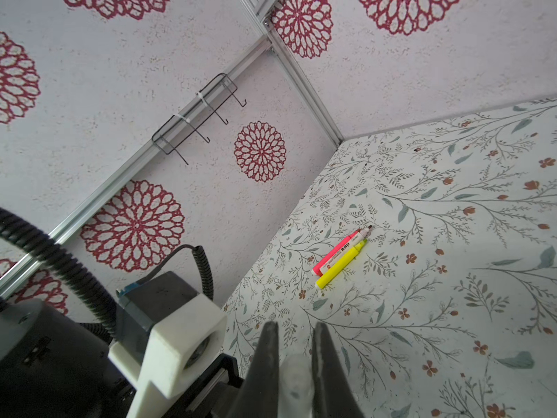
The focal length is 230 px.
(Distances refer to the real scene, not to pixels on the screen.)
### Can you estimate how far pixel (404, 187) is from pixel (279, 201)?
Best guess: 405 mm.

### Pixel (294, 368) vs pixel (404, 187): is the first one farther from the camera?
no

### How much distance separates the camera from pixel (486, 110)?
419 mm.

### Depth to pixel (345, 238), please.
Roughly 466 mm from the viewpoint.

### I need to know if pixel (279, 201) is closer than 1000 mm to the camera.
yes

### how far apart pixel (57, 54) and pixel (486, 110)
About 862 mm, straight-line.

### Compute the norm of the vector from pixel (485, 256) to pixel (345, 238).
Just about 228 mm.

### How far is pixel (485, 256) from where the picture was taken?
Pixel (485, 256) sits about 272 mm away.

